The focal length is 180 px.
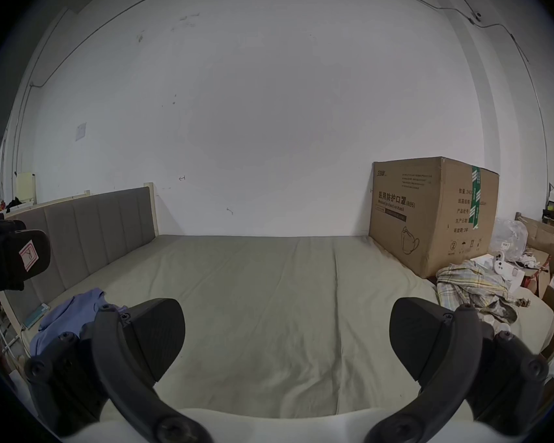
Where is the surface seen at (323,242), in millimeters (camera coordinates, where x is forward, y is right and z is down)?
(1054, 271, 125)

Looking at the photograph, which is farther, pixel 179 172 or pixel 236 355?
pixel 179 172

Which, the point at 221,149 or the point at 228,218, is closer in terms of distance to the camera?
the point at 221,149

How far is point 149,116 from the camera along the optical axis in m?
1.004

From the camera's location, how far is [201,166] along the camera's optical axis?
1.089 meters

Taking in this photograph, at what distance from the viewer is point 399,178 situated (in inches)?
30.60

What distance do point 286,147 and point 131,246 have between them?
111.8 centimetres

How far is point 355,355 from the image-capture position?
1.057ft

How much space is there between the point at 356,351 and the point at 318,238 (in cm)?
83.0

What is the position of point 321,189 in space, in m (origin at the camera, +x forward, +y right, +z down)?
(1.104, 0.276, -0.198)

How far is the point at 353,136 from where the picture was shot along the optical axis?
1.009 m

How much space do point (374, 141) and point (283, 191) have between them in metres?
0.678

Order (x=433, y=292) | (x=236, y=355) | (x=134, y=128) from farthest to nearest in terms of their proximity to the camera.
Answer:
(x=134, y=128), (x=433, y=292), (x=236, y=355)

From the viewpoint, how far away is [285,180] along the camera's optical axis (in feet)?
3.601

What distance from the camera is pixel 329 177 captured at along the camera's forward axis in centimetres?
108.5

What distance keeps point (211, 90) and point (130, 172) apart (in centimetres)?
85.7

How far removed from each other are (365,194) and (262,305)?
947mm

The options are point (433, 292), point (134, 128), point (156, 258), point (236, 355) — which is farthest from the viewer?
point (134, 128)

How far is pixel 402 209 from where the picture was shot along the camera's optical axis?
765 mm

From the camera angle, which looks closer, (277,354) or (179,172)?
(277,354)

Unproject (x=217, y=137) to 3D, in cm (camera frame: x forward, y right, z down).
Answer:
(104.3, -38.0, -52.0)

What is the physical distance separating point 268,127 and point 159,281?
988 millimetres

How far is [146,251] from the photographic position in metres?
0.890
